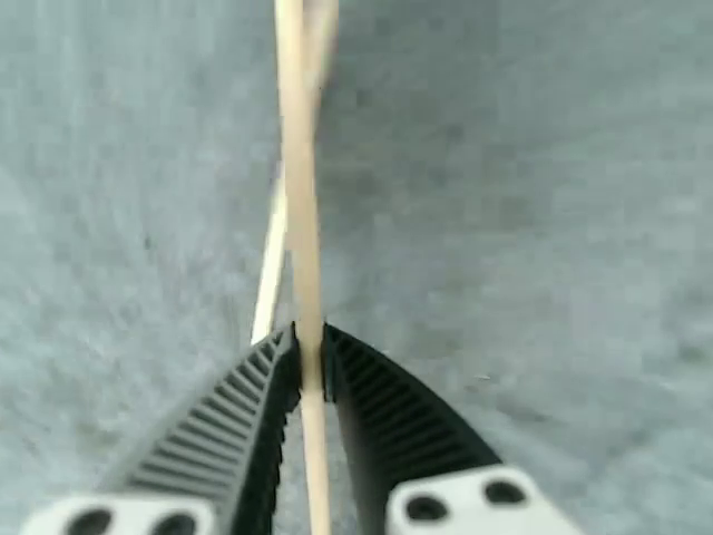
Estimate how far from the lens the point at (569, 448) is. In inches, please.
7.5
what is distance of the point at (58, 369) to the camera
In inches, please.
7.1
Give the depth of the point at (382, 205) relative to the camera. In inches, please.
6.7
I'd like the distance from the camera to the point at (205, 291). In inches, please.
6.9
How far off is the point at (382, 205) from the point at (569, 448)? In inches, please.
4.6
